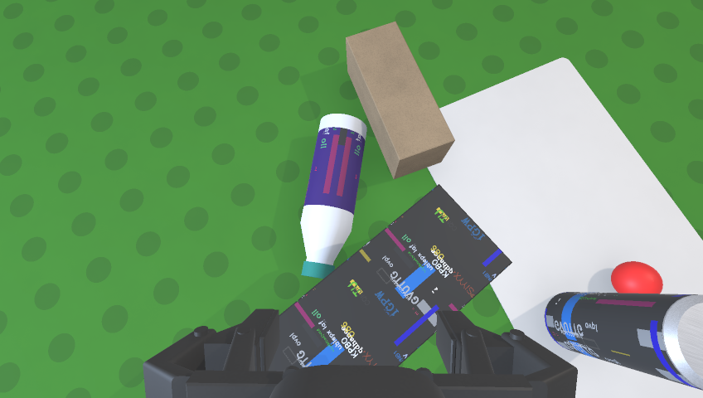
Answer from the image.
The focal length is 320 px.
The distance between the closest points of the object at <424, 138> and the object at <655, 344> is 171 mm.
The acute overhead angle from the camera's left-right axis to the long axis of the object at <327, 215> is 81 deg.
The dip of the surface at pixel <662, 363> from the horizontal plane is 90 deg.
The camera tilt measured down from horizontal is 75 deg.
